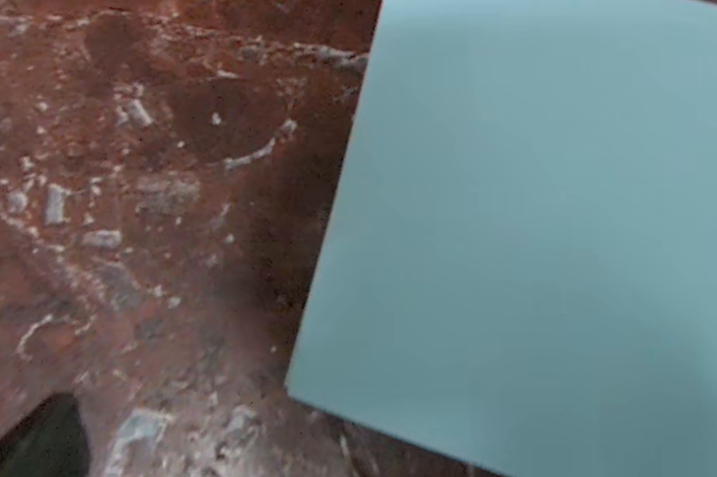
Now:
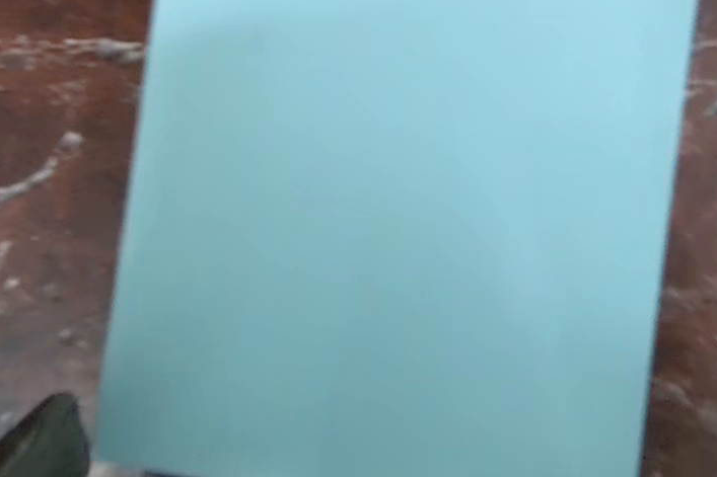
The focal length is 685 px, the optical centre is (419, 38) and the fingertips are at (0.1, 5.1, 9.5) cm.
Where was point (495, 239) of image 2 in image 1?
[650, 261]
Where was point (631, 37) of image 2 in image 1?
out of view
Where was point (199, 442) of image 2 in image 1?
[372, 394]
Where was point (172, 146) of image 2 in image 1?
[379, 139]
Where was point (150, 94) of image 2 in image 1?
[365, 93]
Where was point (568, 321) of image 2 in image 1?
[713, 348]
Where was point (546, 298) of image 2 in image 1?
[693, 323]
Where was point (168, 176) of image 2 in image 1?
[375, 164]
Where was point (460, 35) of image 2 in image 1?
[634, 74]
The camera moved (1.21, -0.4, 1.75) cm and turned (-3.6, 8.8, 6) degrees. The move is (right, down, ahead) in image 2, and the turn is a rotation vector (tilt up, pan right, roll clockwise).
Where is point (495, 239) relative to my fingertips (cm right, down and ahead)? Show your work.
In image 1: (650, 261)
Lens distortion: small
Corrected for the turn = (650, 261) rotated by (3.6, -8.8, -6) degrees = (553, 188)
Disparity in x = 553 - 495 = 58 px
Pixels from centre = 553 - 419 = 134 px
Depth = (focal length × move right - pixels from centre × move ahead) / disparity = (685 × 1.21 - 134 × 1.75) / 58 = (828.85 - 234.5) / 58 = 594.35 / 58 = 10.2 cm
Right of the camera ≈ 1.1 cm
Down from the camera ≈ 2.8 cm
Offset = (right, down, depth) - fingertips = (1.1, 2.8, 10.2) - (0.1, 5.1, 9.5) = (1.0, -2.3, 0.7) cm
Between the fingers? no
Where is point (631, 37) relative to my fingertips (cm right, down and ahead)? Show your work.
In image 1: out of view, so can't triangulate
Estimated depth ≈ 9.9 cm
Right of the camera = (x - centre x) × depth / focal length = (631 - 419) × 9.9 / 685 = 3.1 cm
Down from the camera = (y - centre y) × depth / focal length = (37 - 38) × 9.9 / 685 = 0.0 cm
Offset = (right, down, depth) - fingertips = (3.1, 0.0, 9.9) - (0.1, 5.1, 9.5) = (3.0, -5.1, 0.4) cm
Between the fingers? no
